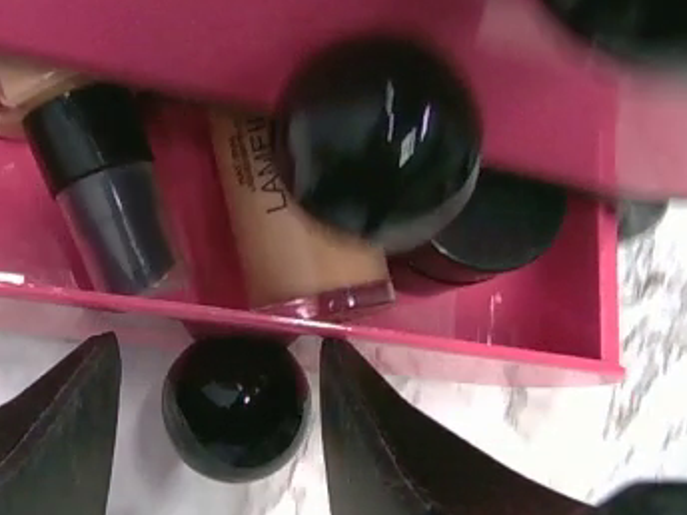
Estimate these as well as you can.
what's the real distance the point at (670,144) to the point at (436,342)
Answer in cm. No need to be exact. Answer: 6 cm
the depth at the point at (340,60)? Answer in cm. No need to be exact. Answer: 11 cm
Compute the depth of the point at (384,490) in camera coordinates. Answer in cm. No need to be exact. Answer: 8 cm
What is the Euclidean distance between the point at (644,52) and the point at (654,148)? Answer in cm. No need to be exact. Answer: 8 cm
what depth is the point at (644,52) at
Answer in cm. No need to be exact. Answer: 7 cm
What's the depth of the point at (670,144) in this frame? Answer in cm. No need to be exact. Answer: 14 cm
